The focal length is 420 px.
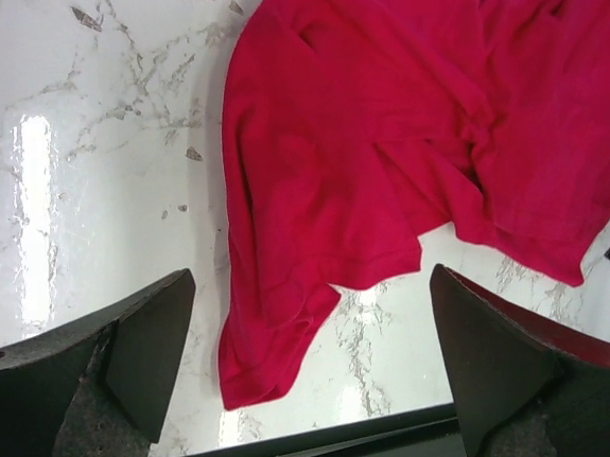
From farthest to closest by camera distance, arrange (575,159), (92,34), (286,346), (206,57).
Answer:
1. (575,159)
2. (286,346)
3. (206,57)
4. (92,34)

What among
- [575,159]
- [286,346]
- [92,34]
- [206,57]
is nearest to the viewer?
[92,34]

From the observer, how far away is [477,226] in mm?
327

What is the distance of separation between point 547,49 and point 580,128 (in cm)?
8.7

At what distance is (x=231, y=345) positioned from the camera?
0.282 metres

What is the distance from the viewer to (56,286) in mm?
242

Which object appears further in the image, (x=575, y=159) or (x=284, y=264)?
(x=575, y=159)

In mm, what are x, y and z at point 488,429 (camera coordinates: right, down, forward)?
(45, 49, 100)

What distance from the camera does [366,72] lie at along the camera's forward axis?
0.280 meters

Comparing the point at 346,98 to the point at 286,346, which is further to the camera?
the point at 286,346

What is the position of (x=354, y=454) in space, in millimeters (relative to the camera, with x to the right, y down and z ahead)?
(45, 203, 371)

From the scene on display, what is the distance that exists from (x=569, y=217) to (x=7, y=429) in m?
0.453

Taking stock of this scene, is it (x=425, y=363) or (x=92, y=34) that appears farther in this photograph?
(x=425, y=363)

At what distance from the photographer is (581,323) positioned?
0.469m

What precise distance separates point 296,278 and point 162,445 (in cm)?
15.4

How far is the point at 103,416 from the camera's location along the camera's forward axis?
0.087 metres

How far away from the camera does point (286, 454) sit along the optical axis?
0.340 metres

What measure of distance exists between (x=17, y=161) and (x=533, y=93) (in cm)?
35.5

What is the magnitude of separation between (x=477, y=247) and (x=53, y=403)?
0.360 m

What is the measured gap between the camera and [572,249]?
41.7 cm

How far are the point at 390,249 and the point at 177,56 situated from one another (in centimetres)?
19.6

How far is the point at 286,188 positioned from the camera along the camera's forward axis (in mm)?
250

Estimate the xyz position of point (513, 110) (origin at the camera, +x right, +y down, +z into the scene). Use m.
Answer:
(0.164, -0.093, 0.321)
